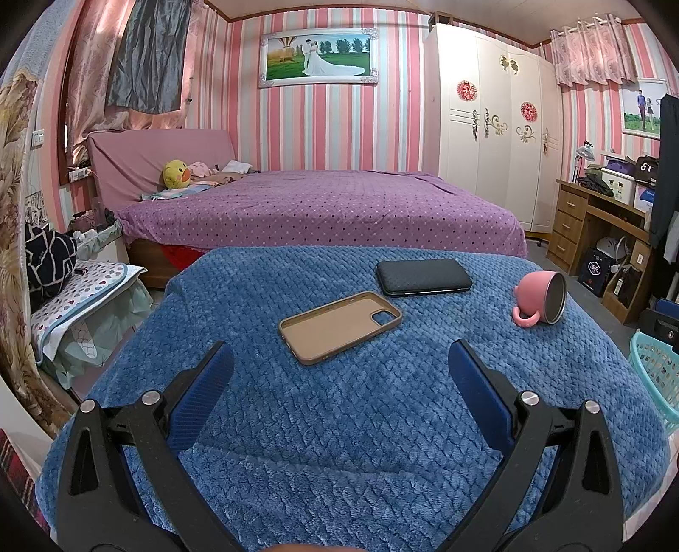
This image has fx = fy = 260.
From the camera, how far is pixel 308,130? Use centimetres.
256.3cm
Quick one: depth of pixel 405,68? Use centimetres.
217.4cm
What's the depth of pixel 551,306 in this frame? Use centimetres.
30.8cm
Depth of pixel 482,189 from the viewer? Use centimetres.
216.2cm
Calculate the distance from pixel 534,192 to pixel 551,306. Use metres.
2.625m
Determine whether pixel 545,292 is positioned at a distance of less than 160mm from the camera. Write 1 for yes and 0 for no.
0
